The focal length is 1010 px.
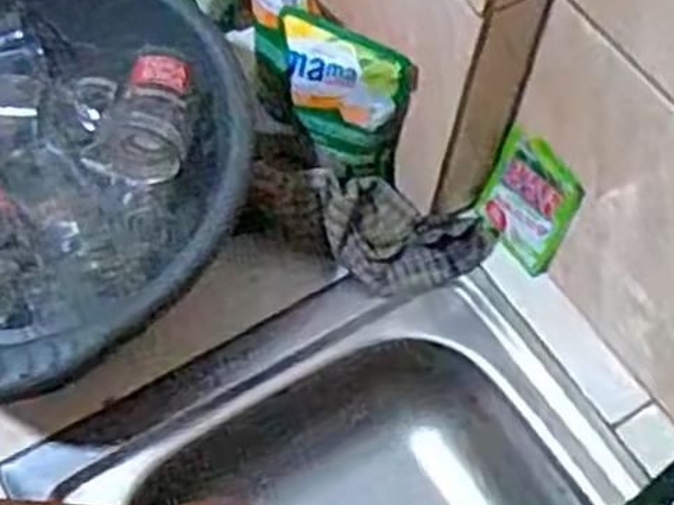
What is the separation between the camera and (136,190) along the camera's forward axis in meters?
0.75

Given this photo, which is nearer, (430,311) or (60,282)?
(60,282)

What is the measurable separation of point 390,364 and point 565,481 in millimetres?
160

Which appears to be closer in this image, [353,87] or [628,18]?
[628,18]

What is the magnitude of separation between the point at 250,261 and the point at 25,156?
201 mm

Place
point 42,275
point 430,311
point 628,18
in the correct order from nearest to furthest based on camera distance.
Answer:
1. point 628,18
2. point 42,275
3. point 430,311

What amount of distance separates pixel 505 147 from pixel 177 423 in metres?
0.33

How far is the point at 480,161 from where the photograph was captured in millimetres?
785

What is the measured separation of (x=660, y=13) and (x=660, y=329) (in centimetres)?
26.0

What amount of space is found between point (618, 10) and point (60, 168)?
0.41 meters

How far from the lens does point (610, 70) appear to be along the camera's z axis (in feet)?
2.16

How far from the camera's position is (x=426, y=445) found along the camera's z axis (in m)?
0.85

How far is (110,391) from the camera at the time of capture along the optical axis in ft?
2.56

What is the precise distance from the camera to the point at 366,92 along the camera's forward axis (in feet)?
2.54

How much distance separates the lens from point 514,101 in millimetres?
759

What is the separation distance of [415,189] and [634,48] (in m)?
0.24

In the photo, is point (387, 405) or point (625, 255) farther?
point (387, 405)

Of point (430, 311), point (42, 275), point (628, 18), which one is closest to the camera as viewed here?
point (628, 18)

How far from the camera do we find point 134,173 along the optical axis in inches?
29.35

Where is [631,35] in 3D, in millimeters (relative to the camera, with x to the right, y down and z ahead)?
(177, -132, 621)

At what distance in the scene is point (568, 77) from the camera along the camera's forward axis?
707 mm

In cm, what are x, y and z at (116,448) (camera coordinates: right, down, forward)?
(-16.5, 14.6, 75.8)

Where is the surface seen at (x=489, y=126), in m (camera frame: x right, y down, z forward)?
(0.111, -0.094, 0.755)
